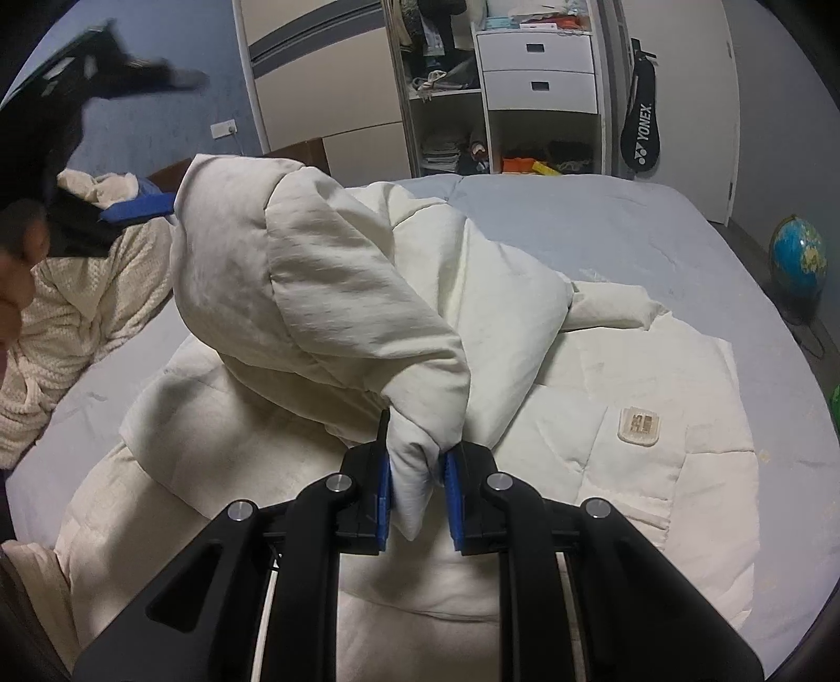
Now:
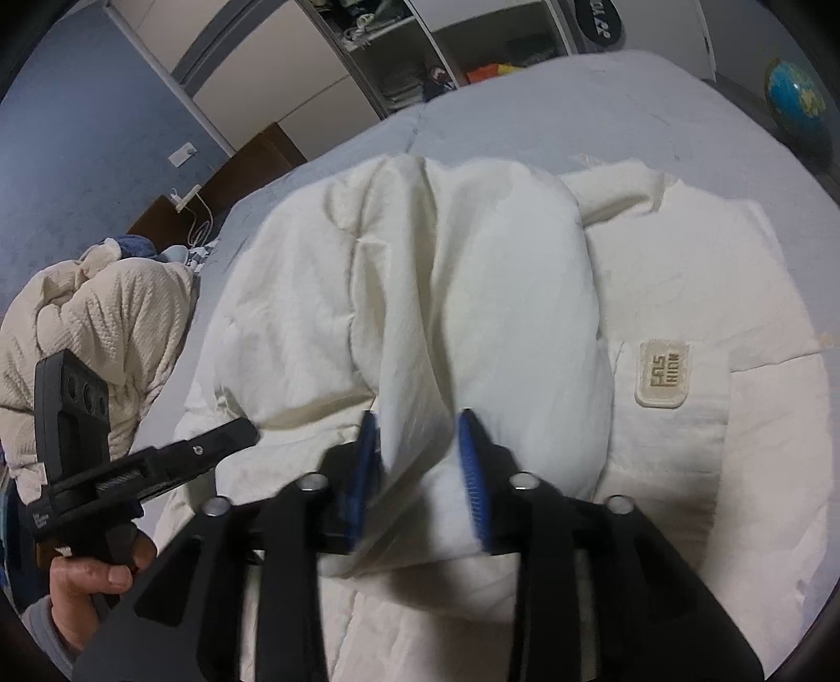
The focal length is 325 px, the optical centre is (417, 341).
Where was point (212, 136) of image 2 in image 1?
[256, 124]
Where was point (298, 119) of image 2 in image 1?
[340, 145]
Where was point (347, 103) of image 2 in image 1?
[388, 147]
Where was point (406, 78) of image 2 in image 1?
[447, 144]
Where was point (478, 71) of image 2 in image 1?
[515, 161]
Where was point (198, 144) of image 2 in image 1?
[241, 126]
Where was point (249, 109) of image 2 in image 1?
[300, 115]
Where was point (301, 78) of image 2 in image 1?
[358, 106]
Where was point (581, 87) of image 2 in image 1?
[606, 208]
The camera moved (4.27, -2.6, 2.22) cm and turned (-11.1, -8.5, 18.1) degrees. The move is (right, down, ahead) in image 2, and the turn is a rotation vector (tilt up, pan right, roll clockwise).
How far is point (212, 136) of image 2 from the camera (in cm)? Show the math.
In image 1: (256, 124)
Lens distortion: too large to triangulate
Depth ≈ 133.0 cm
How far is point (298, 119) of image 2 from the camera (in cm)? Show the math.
In image 1: (340, 145)
Lens distortion: too large to triangulate
Depth ≈ 124.7 cm
